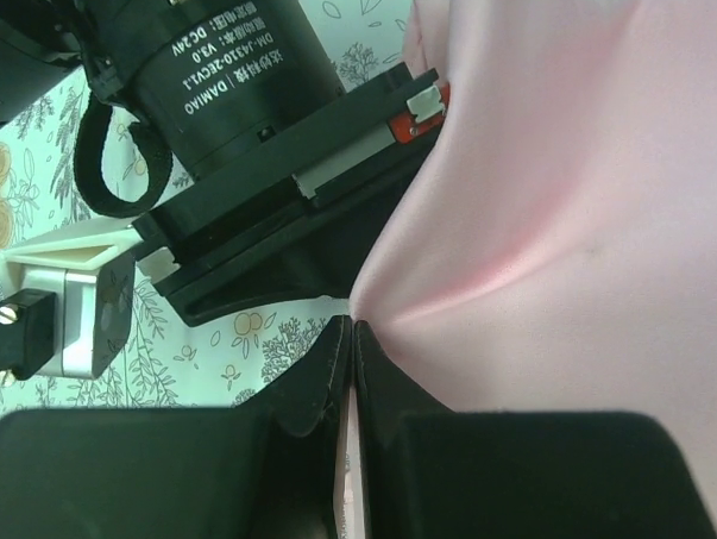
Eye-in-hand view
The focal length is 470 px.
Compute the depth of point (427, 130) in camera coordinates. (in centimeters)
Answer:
Point (427, 130) sits about 12.9 centimeters away.
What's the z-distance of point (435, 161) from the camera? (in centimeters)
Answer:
Depth: 13.5 centimeters.
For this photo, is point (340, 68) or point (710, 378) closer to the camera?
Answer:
The nearer one is point (710, 378).
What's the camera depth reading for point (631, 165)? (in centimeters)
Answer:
Roughly 16.9 centimeters.
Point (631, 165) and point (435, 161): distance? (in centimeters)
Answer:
roughly 8.4 centimeters
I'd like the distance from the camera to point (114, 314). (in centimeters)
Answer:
Estimated at 15.5 centimeters.
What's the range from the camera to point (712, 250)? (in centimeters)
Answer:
Looks like 16.2 centimeters.
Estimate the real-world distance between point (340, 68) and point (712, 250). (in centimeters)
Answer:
It's about 16.8 centimeters.
